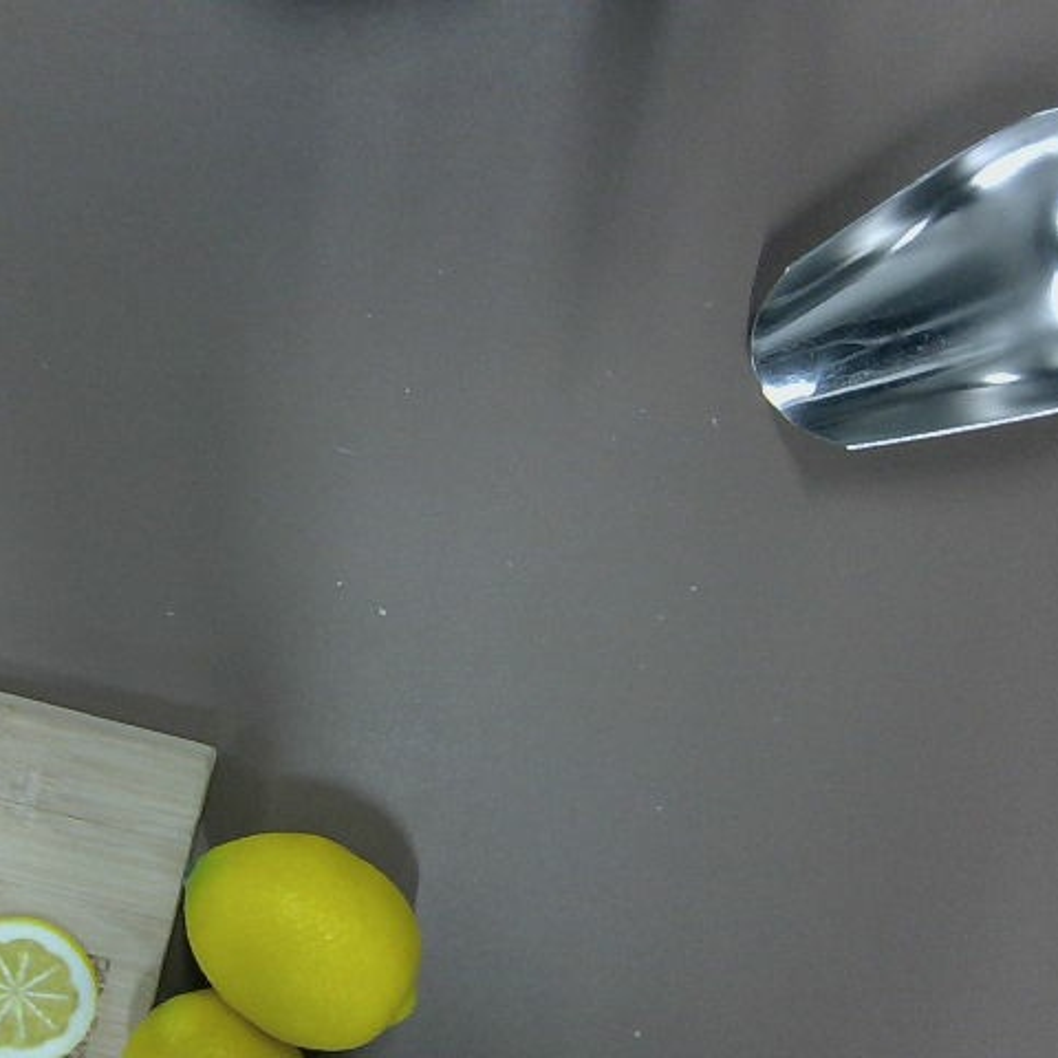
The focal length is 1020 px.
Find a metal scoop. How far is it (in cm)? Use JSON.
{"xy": [931, 320], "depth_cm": 36.1}
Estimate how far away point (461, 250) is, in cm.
37.5
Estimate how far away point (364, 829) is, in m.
0.40
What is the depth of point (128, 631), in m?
0.39
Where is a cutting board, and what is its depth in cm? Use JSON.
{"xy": [60, 814], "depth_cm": 37.7}
